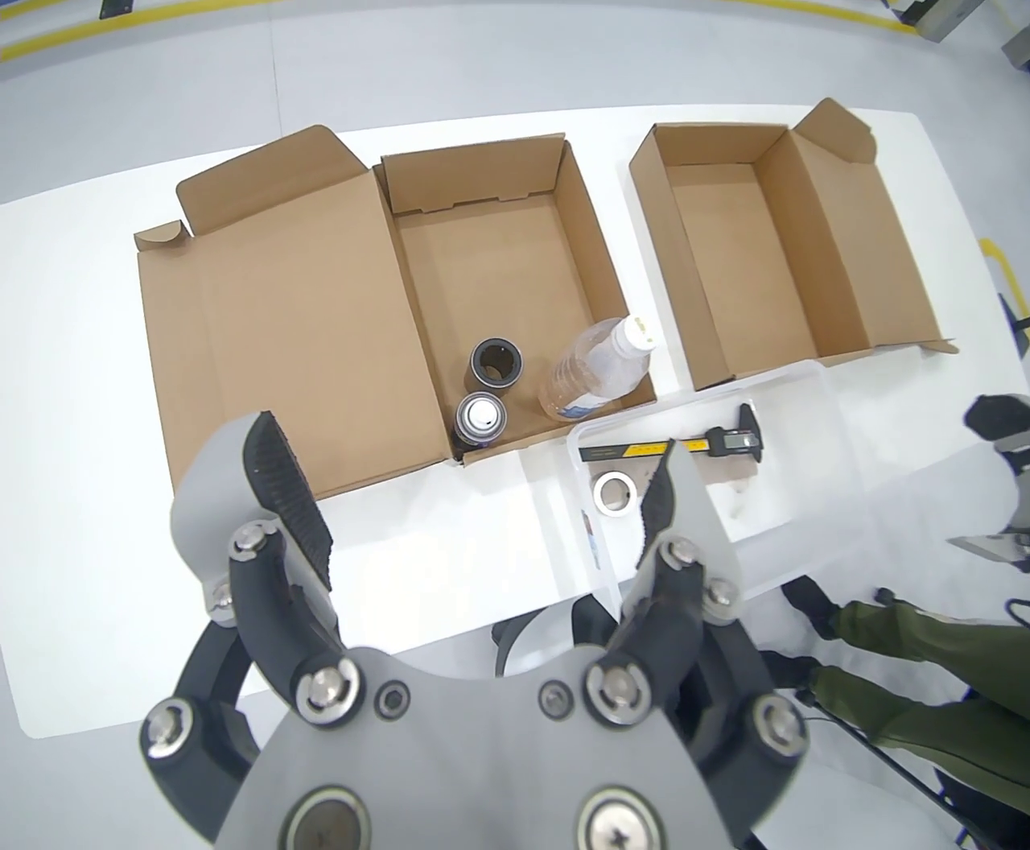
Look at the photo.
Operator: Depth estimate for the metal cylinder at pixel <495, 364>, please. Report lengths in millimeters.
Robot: 403
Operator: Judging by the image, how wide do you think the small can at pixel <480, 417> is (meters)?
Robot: 0.044
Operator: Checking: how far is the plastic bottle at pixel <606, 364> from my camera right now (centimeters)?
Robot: 29.7
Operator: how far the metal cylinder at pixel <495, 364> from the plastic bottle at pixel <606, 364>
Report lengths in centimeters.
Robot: 13.6
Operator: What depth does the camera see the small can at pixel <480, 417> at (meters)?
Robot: 0.324
